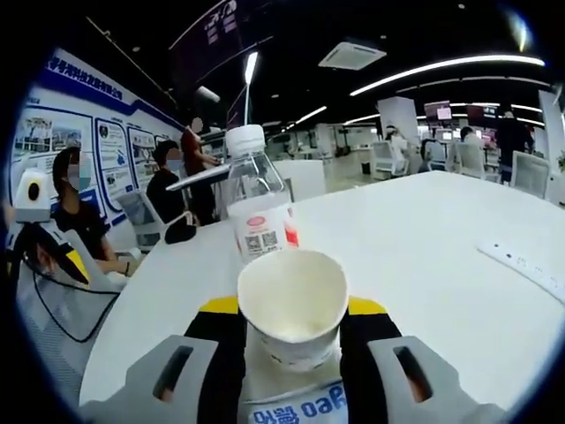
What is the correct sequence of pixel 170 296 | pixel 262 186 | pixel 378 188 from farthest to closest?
pixel 378 188
pixel 170 296
pixel 262 186

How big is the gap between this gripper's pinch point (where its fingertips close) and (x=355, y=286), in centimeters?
9.1

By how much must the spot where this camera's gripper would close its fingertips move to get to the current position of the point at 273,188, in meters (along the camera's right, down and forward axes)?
(-0.025, -0.076, 0.016)

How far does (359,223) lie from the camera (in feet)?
1.127

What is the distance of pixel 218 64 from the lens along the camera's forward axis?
458 millimetres

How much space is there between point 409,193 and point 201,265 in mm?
548

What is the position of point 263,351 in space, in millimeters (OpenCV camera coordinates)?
(-24, 119, 131)

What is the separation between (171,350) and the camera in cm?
4.3

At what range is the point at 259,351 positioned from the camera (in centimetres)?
13.1

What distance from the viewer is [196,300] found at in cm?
20.3

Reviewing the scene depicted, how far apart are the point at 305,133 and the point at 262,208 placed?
526.8 cm

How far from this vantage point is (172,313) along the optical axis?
178mm

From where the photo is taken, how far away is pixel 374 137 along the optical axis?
4.906 metres

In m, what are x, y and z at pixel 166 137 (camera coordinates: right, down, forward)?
(-2.722, -1.702, 3.127)

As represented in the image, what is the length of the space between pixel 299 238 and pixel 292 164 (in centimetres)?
162.6

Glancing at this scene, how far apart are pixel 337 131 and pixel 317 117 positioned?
70.5 cm

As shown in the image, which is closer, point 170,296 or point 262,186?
point 262,186

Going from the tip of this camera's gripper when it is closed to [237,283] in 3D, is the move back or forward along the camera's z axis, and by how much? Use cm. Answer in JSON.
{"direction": "forward", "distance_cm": 10.5}

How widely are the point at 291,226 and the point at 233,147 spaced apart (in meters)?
0.080

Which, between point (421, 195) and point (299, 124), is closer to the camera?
point (421, 195)

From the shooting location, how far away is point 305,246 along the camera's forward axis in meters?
0.297

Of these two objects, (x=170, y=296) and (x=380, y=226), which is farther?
(x=380, y=226)

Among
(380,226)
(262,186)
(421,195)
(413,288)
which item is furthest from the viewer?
(421,195)

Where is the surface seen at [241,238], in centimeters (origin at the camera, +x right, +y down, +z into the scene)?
(-4.0, 1.8, 14.6)

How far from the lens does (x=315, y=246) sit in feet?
0.959

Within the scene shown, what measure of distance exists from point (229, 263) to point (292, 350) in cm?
23.1

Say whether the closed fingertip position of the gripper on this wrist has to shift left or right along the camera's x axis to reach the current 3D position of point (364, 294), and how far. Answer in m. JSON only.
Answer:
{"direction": "right", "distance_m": 0.067}
